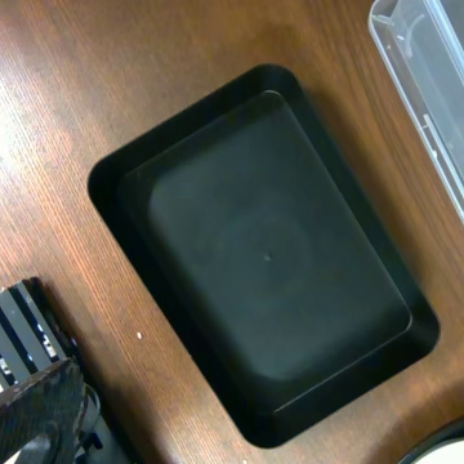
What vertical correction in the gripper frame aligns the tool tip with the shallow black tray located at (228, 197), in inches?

down by 2.4

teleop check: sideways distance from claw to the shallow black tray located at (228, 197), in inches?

left by 2.2

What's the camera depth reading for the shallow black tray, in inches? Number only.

14.4

